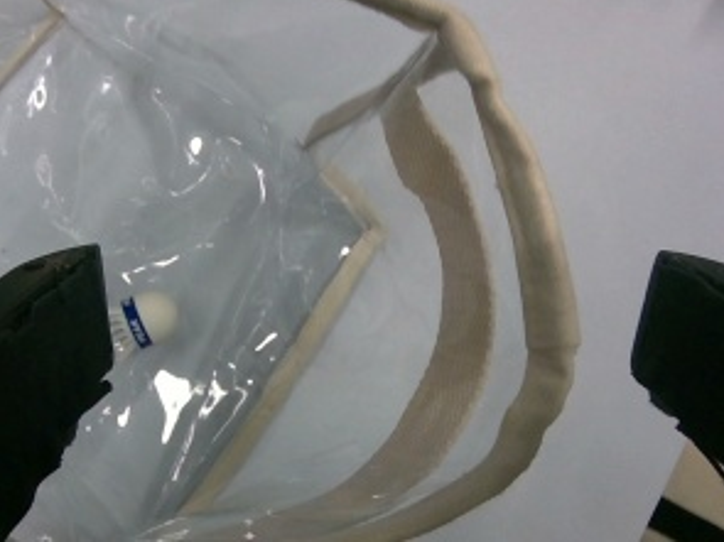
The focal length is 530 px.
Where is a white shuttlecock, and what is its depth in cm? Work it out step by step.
Location: (143, 320)
Edges: (136, 297), (150, 344)
Size in the image = sqrt((150 - 136)**2 + (344 - 297)**2) = 49 px
True size ~ 2.7 cm
Distance from the camera = focal length * true size / size in the image = 530 * 2.7 / 49 = 29.2 cm
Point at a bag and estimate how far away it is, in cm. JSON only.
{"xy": [197, 111], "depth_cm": 31.0}
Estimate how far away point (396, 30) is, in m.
0.32
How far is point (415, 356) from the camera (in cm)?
27.8
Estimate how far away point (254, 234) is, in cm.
29.3
